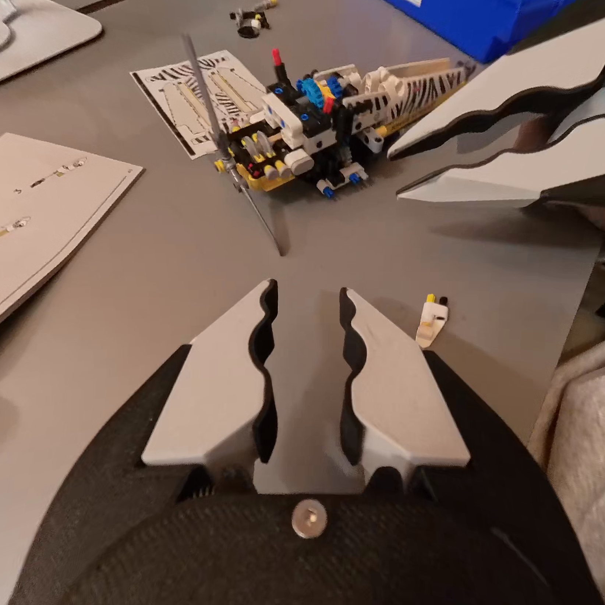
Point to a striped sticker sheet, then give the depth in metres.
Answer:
(191, 104), 0.292 metres

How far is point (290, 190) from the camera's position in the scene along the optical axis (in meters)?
0.24

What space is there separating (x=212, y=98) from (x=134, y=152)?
98 millimetres

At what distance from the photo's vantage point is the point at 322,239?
217mm

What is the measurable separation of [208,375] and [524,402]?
0.17 meters

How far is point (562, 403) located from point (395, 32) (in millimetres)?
435

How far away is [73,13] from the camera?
0.36m

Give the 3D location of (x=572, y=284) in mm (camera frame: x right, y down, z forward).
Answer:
(187, -13, 197)

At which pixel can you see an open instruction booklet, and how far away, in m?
(19,211), 0.224 m

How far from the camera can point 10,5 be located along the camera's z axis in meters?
0.36

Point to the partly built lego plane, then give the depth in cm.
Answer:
[305,127], 18.5 cm

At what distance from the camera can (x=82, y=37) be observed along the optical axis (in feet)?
1.11

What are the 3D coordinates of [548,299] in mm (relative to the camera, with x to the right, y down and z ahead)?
(166, -2, 192)

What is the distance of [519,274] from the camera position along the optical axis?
20.2 centimetres

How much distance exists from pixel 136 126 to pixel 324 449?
306 mm

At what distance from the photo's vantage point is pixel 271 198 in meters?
0.23

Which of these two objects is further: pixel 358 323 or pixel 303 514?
pixel 358 323

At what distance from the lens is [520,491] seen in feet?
0.18

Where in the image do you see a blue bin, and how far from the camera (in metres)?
(497,1), 0.291 metres

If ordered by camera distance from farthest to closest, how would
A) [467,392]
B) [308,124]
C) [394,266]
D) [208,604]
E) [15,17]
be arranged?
1. [15,17]
2. [394,266]
3. [308,124]
4. [467,392]
5. [208,604]

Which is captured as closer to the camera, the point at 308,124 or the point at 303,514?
the point at 303,514
